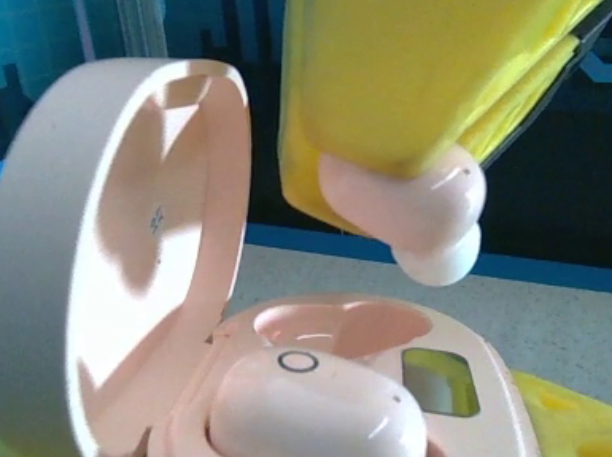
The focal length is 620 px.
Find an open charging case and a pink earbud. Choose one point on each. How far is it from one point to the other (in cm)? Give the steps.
Open charging case: at (506, 446), depth ≈ 6.0 cm
Pink earbud: at (410, 219), depth ≈ 7.7 cm
Gap in the image plane ≈ 2.3 cm
Depth gap = 7.7 − 6.0 = 1.7 cm
Straight-line distance = √(gap in the image plane² + depth gap²) = √(2.3² + 1.7²) = 2.9 cm
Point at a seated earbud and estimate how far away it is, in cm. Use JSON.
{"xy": [315, 424], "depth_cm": 5.6}
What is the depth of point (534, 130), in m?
0.65
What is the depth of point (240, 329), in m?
0.08
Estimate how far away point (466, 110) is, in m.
0.07
